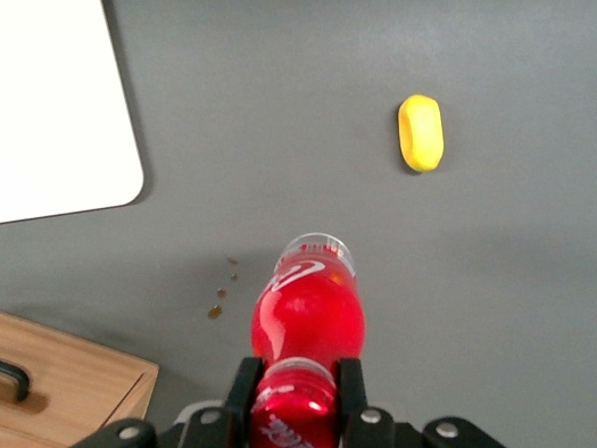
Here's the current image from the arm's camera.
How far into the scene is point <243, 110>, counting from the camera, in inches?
About 19.8in.

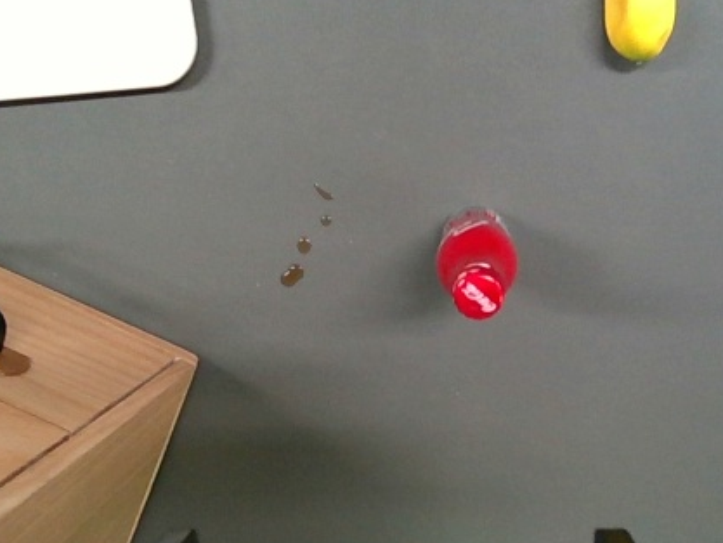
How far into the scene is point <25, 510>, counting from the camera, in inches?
About 14.3in.

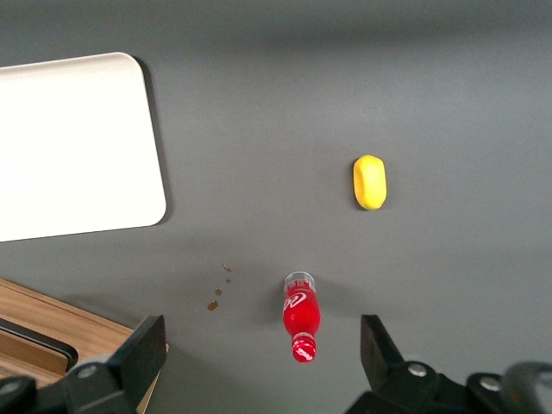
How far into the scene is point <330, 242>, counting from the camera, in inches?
About 21.5in.

